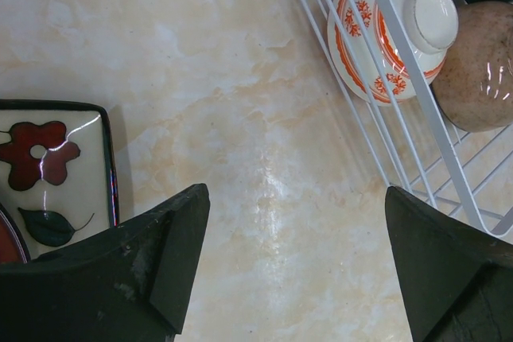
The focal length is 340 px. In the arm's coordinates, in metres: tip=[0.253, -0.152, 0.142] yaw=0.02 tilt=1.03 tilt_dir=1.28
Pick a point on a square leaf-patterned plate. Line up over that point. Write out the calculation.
Square leaf-patterned plate: pixel (29, 145)
Going straight down, the gripper lands at: (217, 189)
Gap right in the image ≈ -0.115 m
Gap up in the image ≈ 0.026 m
Image right, in the arm's axes = (cos(yaw), sin(yaw)) = (cos(0.02), sin(0.02)) = (1.000, 0.020)
Image up, in the arm's axes = (-sin(yaw), cos(yaw)) = (-0.020, 1.000)
Move = gap right · image right + gap up · image up = -0.115 · (1.000, 0.020) + 0.026 · (-0.020, 1.000) = (-0.116, 0.024) m
Target = tip + move = (0.253, -0.152) + (-0.116, 0.024) = (0.137, -0.128) m
Distance to move = √((-0.116)² + 0.024²) = 0.118 m
Already lined up (within 0.02 m)? 0.118 ≥ 0.02, so no
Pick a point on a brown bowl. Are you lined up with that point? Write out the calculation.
Brown bowl: pixel (498, 73)
Going straight down, the gripper lands at: (217, 189)
Gap right in the image ≈ 0.217 m
Gap up in the image ≈ 0.100 m
Image right, in the arm's axes = (cos(yaw), sin(yaw)) = (cos(0.02), sin(0.02)) = (1.000, 0.020)
Image up, in the arm's axes = (-sin(yaw), cos(yaw)) = (-0.020, 1.000)
Move = gap right · image right + gap up · image up = 0.217 · (1.000, 0.020) + 0.100 · (-0.020, 1.000) = (0.215, 0.104) m
Target = tip + move = (0.253, -0.152) + (0.215, 0.104) = (0.468, -0.048) m
Distance to move = √(0.215² + 0.104²) = 0.239 m
Lined up (within 0.02 m)? 0.239 ≥ 0.02, so no
